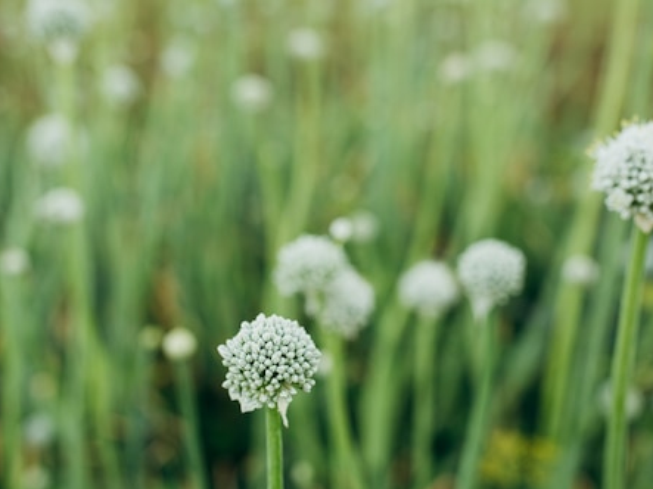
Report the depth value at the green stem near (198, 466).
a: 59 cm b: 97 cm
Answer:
b
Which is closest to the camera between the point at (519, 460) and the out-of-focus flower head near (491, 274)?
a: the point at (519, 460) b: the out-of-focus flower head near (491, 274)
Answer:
b
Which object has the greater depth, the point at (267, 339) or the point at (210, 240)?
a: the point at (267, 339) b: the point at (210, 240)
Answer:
b
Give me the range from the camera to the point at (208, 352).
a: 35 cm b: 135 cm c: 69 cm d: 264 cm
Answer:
b
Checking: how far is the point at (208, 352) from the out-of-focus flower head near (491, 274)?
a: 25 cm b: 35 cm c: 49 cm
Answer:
c
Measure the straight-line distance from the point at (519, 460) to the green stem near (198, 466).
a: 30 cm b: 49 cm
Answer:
a
